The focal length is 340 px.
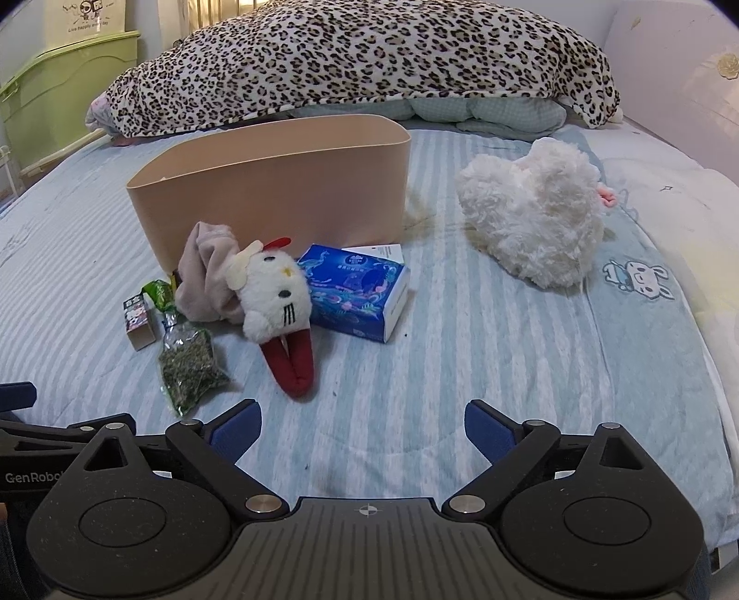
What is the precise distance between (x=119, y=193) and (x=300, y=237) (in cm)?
50.1

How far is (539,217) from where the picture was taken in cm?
28.7

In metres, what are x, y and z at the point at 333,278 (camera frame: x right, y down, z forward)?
(-0.027, -0.039, 0.286)

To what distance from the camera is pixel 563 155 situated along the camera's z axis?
252 mm

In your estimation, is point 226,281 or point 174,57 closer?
point 226,281

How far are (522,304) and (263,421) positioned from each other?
250 mm

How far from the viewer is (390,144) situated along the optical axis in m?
0.297

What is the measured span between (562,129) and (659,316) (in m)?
0.633

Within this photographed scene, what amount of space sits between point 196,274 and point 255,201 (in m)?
0.093

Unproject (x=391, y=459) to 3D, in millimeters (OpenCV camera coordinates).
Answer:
(17, 88, 215)

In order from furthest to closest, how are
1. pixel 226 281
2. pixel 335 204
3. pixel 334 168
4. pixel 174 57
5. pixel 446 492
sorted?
pixel 174 57 → pixel 335 204 → pixel 334 168 → pixel 226 281 → pixel 446 492

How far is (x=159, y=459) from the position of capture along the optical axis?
0.251ft

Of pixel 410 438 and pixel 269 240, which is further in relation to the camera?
pixel 269 240

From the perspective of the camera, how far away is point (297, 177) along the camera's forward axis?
29.4 centimetres

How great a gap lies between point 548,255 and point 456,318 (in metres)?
0.112

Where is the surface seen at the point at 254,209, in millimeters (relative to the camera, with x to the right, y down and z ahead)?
(-106, -110, 307)

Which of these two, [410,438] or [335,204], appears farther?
[335,204]

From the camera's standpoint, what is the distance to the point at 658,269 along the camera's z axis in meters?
0.329

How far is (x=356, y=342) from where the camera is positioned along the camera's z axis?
281mm

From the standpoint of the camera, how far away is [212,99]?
0.703 meters

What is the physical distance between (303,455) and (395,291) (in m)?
0.144

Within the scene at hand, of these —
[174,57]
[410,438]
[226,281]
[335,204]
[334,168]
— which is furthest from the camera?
[174,57]

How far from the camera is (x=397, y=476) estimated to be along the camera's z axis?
0.677 ft
